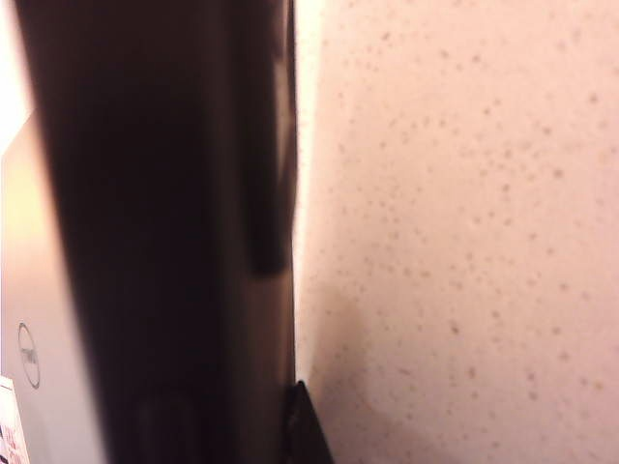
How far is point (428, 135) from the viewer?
92 millimetres

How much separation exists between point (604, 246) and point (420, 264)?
35 mm

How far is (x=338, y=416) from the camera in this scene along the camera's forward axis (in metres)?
0.123

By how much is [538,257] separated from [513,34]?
40 millimetres

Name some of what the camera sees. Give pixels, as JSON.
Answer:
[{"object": "phone", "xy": [165, 243]}]

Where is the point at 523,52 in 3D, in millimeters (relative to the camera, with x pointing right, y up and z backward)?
(37, 31, -77)

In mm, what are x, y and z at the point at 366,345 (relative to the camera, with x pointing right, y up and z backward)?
(13, -29, -112)

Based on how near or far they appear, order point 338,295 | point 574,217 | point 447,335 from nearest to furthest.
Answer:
point 574,217 < point 447,335 < point 338,295

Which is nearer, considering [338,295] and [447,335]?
[447,335]

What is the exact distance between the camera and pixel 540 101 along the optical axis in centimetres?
7.7

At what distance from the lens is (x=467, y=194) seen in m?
0.088

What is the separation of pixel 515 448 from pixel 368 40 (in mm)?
92

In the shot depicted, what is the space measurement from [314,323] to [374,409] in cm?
2.7

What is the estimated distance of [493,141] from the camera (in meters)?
0.083

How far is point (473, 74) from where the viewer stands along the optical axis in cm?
8.4

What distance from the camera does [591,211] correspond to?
0.074 m

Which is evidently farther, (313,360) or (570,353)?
(313,360)

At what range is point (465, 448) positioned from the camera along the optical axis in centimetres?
9.7
